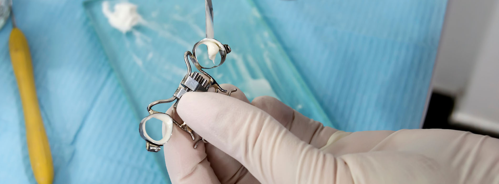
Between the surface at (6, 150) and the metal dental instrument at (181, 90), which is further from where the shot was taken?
The surface at (6, 150).
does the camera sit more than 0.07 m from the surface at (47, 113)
Yes.
